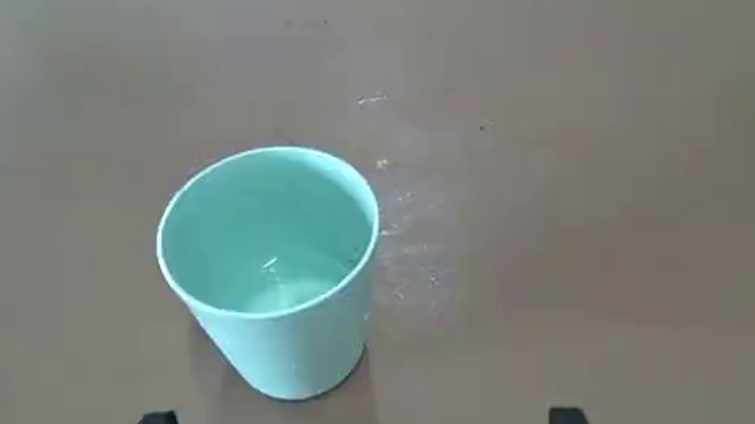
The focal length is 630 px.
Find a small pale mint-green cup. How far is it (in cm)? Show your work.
Location: (267, 235)
Opposite edges: (250, 384), (277, 147)
Size in pixels = sqrt((277 - 250)^2 + (384 - 147)^2) = 239 px
True size: about 9.3 cm
Distance = focal length * true size / size in pixels = 630 * 9.3 / 239 = 24.5 cm
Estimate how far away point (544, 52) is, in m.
0.425
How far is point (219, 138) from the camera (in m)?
0.370
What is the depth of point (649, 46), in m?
0.430
